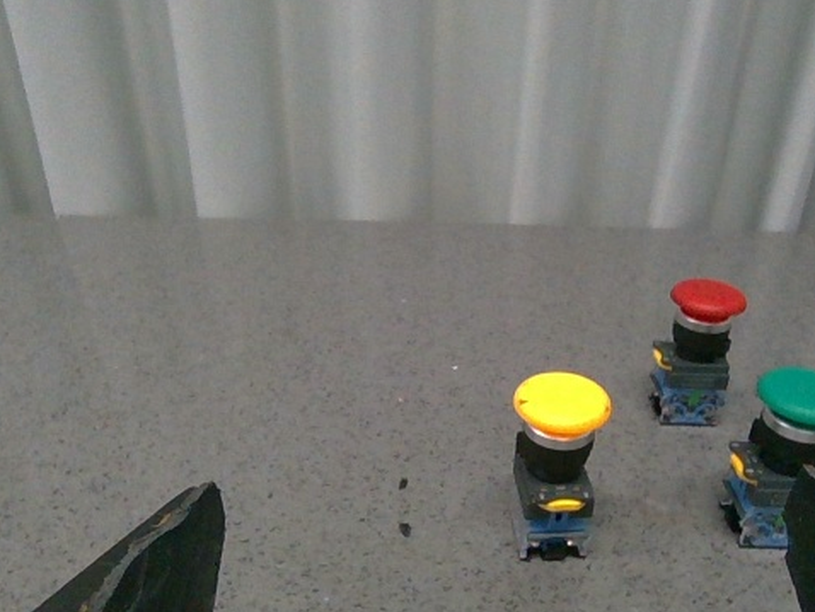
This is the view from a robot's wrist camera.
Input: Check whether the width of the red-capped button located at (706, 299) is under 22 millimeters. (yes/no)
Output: No
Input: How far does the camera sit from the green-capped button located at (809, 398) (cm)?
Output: 27.3 centimeters
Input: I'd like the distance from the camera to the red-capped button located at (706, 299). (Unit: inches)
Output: 13.9 inches
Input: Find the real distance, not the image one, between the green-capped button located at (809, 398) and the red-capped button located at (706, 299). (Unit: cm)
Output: 9.3 centimeters
